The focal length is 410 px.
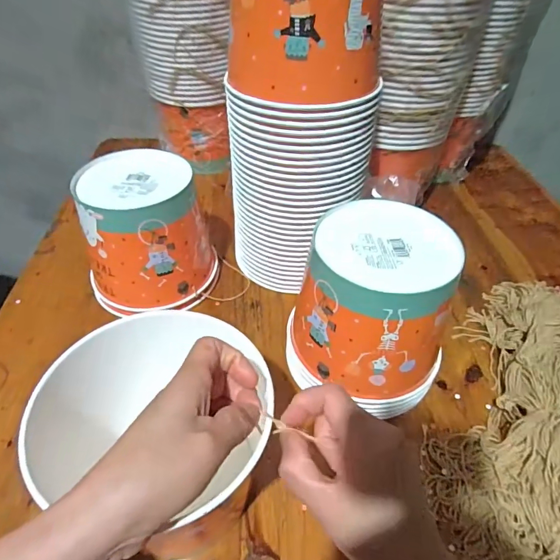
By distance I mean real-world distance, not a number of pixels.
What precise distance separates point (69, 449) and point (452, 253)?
1.067 feet

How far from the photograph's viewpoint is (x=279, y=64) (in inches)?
14.36

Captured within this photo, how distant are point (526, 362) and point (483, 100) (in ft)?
1.412

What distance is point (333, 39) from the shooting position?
0.352 metres

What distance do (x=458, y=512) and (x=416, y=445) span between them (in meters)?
0.067

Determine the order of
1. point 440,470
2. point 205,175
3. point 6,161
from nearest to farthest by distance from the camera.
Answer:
1. point 440,470
2. point 205,175
3. point 6,161

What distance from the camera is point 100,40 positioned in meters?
0.708

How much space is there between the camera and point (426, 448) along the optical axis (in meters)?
0.398

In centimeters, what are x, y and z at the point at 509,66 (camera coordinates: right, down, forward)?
(35.1, -32.7, 62.9)

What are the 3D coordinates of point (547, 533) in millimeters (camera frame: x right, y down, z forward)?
(210, 199, 323)

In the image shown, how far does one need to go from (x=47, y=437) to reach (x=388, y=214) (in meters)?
0.331

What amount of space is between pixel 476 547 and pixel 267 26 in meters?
0.460

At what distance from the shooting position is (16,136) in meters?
0.831

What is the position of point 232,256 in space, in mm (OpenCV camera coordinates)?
(-69, -33, 594)

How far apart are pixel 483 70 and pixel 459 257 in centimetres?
42.4

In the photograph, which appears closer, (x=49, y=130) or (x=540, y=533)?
(x=540, y=533)

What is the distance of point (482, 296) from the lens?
54.7 centimetres

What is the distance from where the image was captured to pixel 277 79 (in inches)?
14.69

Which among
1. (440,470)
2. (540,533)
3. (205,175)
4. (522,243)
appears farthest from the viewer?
(205,175)

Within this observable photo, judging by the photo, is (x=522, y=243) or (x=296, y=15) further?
(x=522, y=243)

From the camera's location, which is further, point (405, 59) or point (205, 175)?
point (205, 175)

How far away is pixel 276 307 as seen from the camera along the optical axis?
20.83 inches

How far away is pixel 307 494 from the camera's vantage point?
0.804ft
